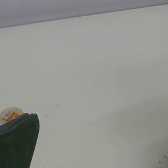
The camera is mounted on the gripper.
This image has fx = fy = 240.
**Question:** Give me the range from the camera to the table near (110, 64). Use millimeters. Roughly is fine. Write numbers in words.
**Answer:** Five hundred forty-two millimetres.

**Question:** How far does pixel (126, 162) lie from the point of view of this shot (millimeters)? Roughly is fine. Write numbers in words.
**Answer:** Three hundred sixty-seven millimetres.

**Question:** From this vantage point, how far off is pixel (154, 56) (millimeters)? Roughly is fine. Write numbers in words.
**Answer:** Five hundred seventy-seven millimetres.

**Question:** Find the distance between pixel (142, 68) and the camera. Use millimeters. Roughly is fine. Write numbers in words.
**Answer:** Five hundred forty millimetres.

**Question:** How far is pixel (45, 61) from where the picture was taken (millimeters)? Roughly is fine. Write numbers in words.
**Answer:** Five hundred twenty-nine millimetres.

